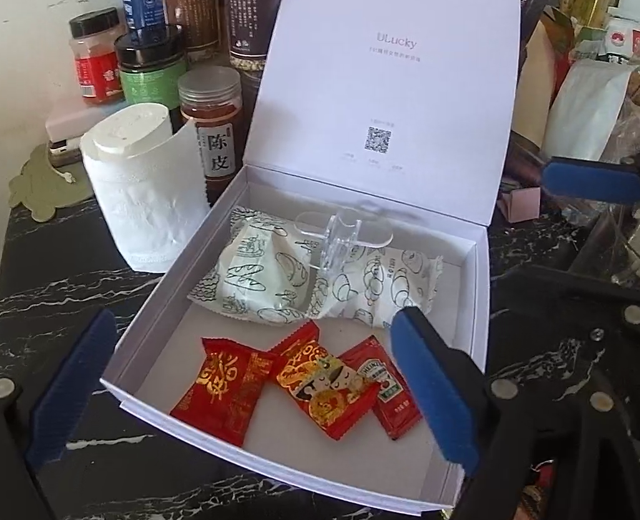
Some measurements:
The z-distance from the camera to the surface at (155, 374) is 25.4 cm.
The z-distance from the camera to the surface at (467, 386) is 8.0 cm.
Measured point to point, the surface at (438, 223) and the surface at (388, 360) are 12.1 cm apart.
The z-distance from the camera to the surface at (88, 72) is 32.4 cm.
